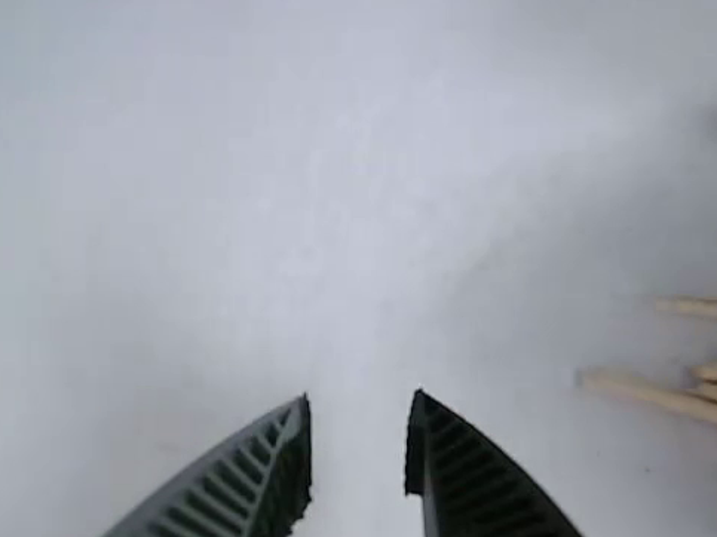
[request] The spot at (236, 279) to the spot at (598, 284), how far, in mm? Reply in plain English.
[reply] About 106 mm apart.
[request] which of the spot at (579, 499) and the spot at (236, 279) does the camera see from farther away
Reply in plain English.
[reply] The spot at (236, 279) is further.
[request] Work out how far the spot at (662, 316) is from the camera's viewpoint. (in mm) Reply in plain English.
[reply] It's 185 mm away.
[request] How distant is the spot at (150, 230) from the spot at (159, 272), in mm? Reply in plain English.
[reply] Just about 15 mm.
